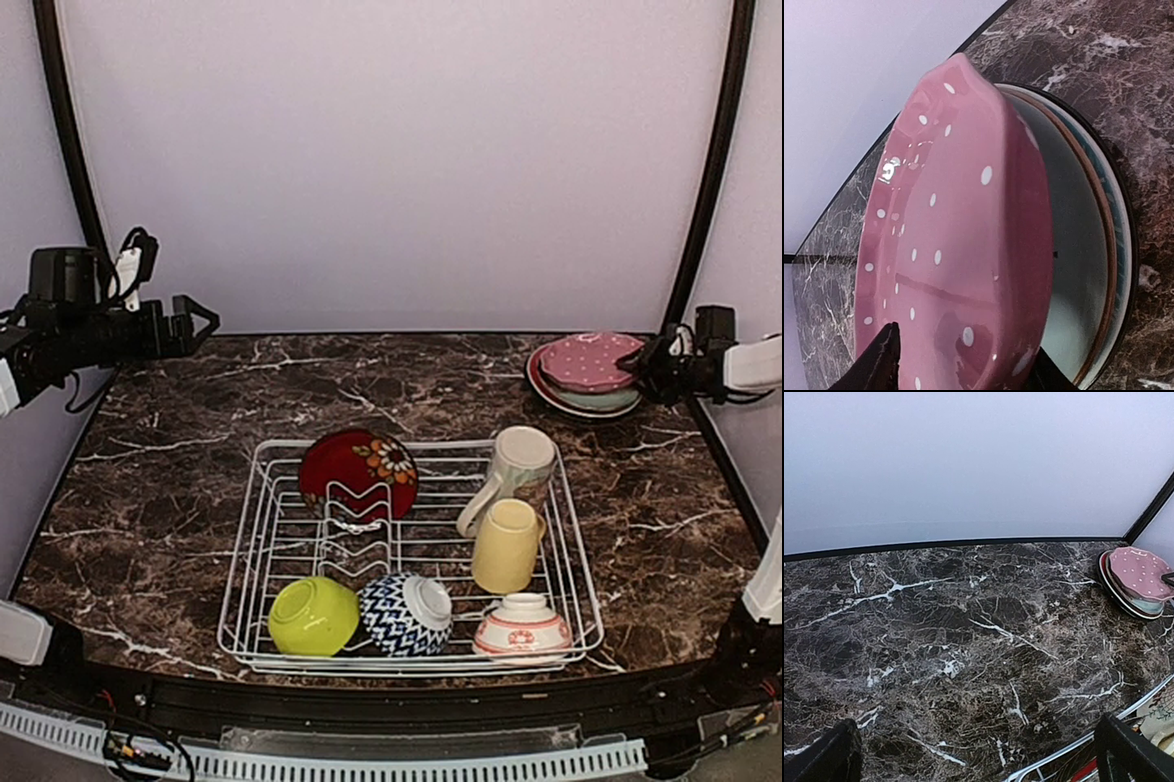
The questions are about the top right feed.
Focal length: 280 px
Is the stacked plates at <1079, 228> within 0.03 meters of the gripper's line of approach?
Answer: nope
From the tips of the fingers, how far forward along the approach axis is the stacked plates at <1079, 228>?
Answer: Roughly 24 millimeters.
